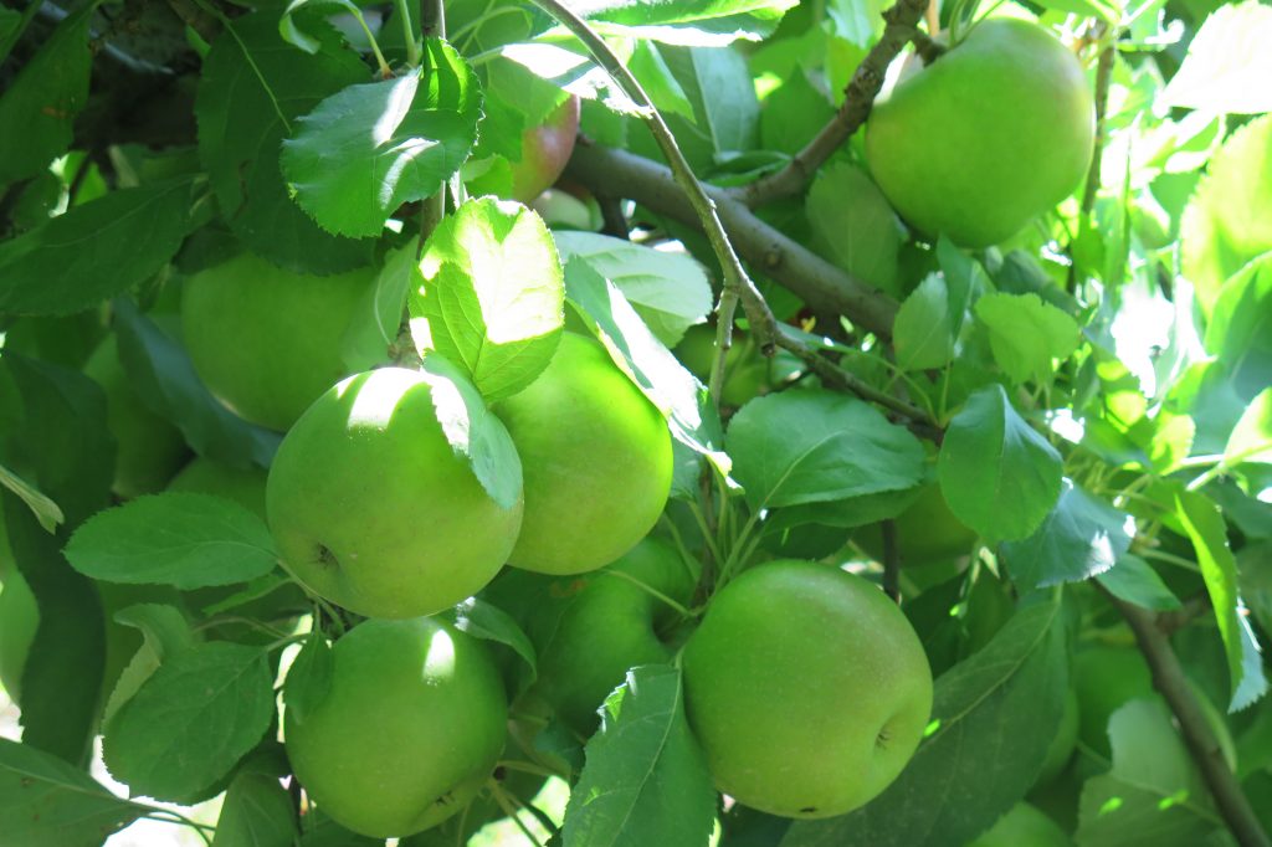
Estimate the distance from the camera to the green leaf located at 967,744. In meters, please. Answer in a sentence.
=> That's 0.608 m.
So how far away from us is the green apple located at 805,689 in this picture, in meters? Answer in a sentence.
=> I'd say 0.522 m.
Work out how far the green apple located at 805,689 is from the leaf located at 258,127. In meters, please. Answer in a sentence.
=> It comes to 0.226 m.
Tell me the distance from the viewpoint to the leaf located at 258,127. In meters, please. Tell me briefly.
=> Estimated at 0.564 m.
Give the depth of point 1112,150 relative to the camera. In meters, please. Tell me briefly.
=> About 0.705 m from the camera.
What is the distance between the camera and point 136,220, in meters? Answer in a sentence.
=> I'd estimate 0.587 m.
